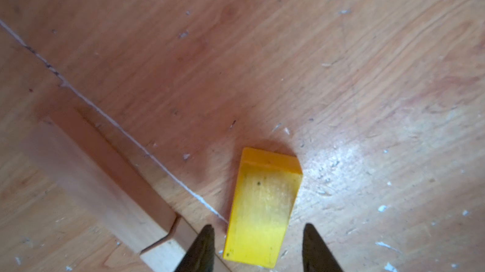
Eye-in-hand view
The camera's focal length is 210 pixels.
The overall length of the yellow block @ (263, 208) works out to 6.0 centimetres.
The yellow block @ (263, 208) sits 10.0 centimetres from the camera.
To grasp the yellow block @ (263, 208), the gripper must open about 2.9 centimetres.
